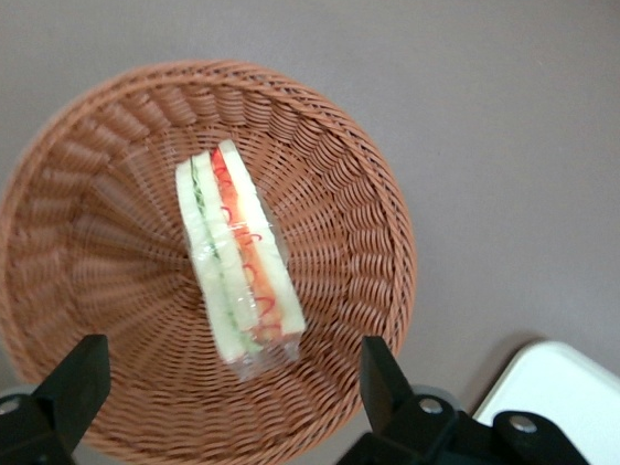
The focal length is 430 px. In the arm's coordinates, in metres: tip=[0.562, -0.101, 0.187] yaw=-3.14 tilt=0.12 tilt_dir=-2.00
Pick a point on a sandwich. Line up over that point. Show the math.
Sandwich: pixel (237, 261)
Where the gripper would land: (240, 298)
Gap right in the picture ~ -0.002 m
Gap up in the picture ~ 0.017 m
Picture right, in the arm's axes = (cos(yaw), sin(yaw)) = (cos(-3.14), sin(-3.14)) = (-1.000, -0.002)
Picture up, in the arm's axes = (-sin(yaw), cos(yaw)) = (0.002, -1.000)
Move = gap right * picture right + gap up * picture up = -0.002 * (-1.000, -0.002) + 0.017 * (0.002, -1.000) = (0.002, -0.017) m
Goal = tip + move = (0.562, -0.101) + (0.002, -0.017) = (0.564, -0.118) m
Length of the move = sqrt(0.002**2 + (-0.017)**2) = 0.017 m
Lined up before moving (within 0.02 m)? 0.017 < 0.02, so yes
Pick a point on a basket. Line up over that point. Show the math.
Basket: pixel (57, 265)
Where the gripper would land: (240, 298)
Gap right in the picture ~ -0.139 m
Gap up in the picture ~ -0.001 m
Picture right, in the arm's axes = (cos(yaw), sin(yaw)) = (cos(-3.14), sin(-3.14)) = (-1.000, -0.002)
Picture up, in the arm's axes = (-sin(yaw), cos(yaw)) = (0.002, -1.000)
Move = gap right * picture right + gap up * picture up = -0.139 * (-1.000, -0.002) + (-0.001) * (0.002, -1.000) = (0.139, 0.001) m
Goal = tip + move = (0.562, -0.101) + (0.139, 0.001) = (0.701, -0.100) m
Length of the move = sqrt(0.139**2 + 0.001**2) = 0.139 m
Lined up before moving (within 0.02 m)? 0.139 >= 0.02, so no
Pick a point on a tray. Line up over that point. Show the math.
Tray: pixel (564, 388)
Where the gripper would land: (240, 298)
Gap right in the picture ~ 0.278 m
Gap up in the picture ~ -0.120 m
Picture right, in the arm's axes = (cos(yaw), sin(yaw)) = (cos(-3.14), sin(-3.14)) = (-1.000, -0.002)
Picture up, in the arm's axes = (-sin(yaw), cos(yaw)) = (0.002, -1.000)
Move = gap right * picture right + gap up * picture up = 0.278 * (-1.000, -0.002) + (-0.120) * (0.002, -1.000) = (-0.278, 0.119) m
Goal = tip + move = (0.562, -0.101) + (-0.278, 0.119) = (0.284, 0.018) m
Length of the move = sqrt((-0.278)**2 + 0.119**2) = 0.302 m
Lined up before moving (within 0.02 m)? 0.302 >= 0.02, so no
